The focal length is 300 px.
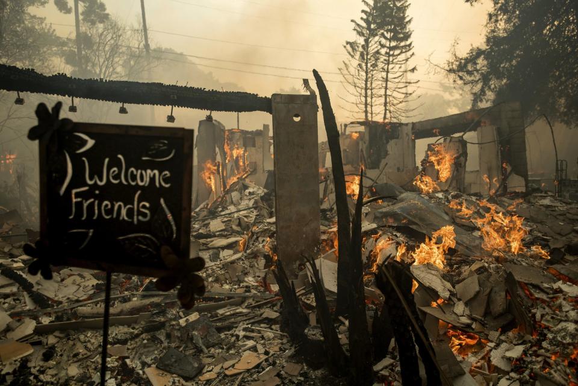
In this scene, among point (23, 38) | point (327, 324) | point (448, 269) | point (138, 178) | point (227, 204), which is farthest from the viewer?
point (23, 38)

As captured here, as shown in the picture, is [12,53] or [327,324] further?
[12,53]

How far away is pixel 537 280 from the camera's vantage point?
5.65 meters

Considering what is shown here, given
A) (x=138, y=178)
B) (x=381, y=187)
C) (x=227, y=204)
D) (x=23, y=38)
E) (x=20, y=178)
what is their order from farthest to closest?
(x=23, y=38) > (x=20, y=178) > (x=227, y=204) > (x=381, y=187) > (x=138, y=178)

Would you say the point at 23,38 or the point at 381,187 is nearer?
the point at 381,187

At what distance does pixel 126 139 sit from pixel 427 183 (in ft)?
48.5

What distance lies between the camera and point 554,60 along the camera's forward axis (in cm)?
1745

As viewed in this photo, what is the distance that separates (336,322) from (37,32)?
34.0m

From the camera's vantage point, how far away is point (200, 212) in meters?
13.7

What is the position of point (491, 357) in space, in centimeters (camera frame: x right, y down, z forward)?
(273, 222, 407)

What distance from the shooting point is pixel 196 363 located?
440 centimetres

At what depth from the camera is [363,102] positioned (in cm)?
2884

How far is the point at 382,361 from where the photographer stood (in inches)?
160

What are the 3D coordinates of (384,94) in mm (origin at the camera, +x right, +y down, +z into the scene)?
(8943, -9168, 28297)

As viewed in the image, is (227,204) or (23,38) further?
(23,38)

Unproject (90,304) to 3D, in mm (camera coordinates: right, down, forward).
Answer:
(-4041, 2268, 6133)

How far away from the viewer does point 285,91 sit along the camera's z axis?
220 ft

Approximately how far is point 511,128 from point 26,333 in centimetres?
1779

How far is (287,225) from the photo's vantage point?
7.04 meters

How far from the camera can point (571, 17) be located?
53.9 feet

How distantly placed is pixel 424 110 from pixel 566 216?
49467mm

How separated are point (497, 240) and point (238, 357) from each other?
7101 millimetres

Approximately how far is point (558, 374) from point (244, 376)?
12.8 feet
